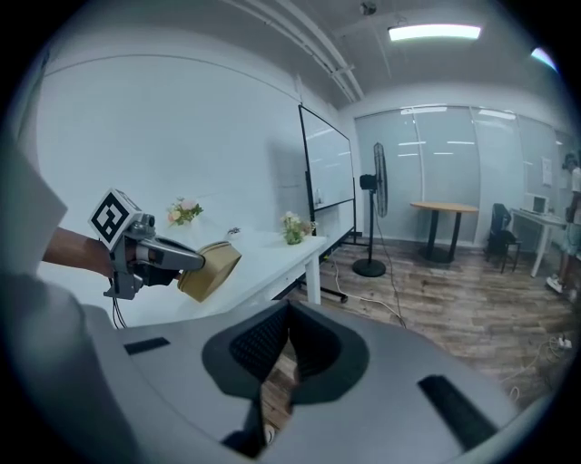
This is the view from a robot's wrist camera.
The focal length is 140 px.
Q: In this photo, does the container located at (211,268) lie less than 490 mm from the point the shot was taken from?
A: yes
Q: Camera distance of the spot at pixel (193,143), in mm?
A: Roughly 632 mm from the viewpoint.
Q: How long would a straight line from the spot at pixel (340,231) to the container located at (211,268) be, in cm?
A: That's roughly 239.8 cm.
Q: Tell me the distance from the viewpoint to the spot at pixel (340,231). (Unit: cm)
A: Close to 239.1 cm.
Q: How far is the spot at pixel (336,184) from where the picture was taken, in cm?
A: 142.4 cm or so.
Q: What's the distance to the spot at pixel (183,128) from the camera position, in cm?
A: Roughly 56.3 cm.
